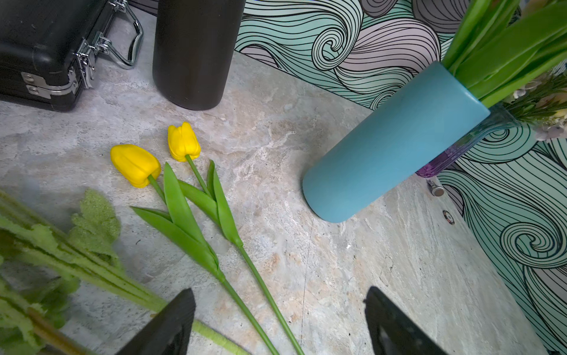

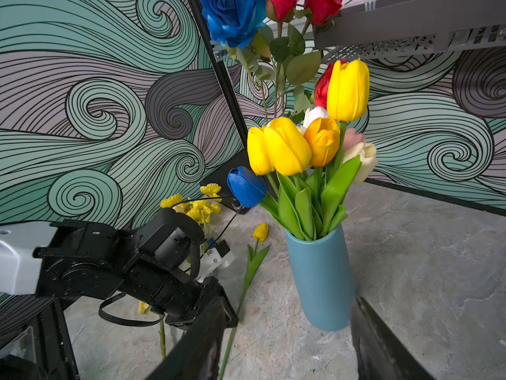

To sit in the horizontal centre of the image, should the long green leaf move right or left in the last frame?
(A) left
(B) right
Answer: (A)
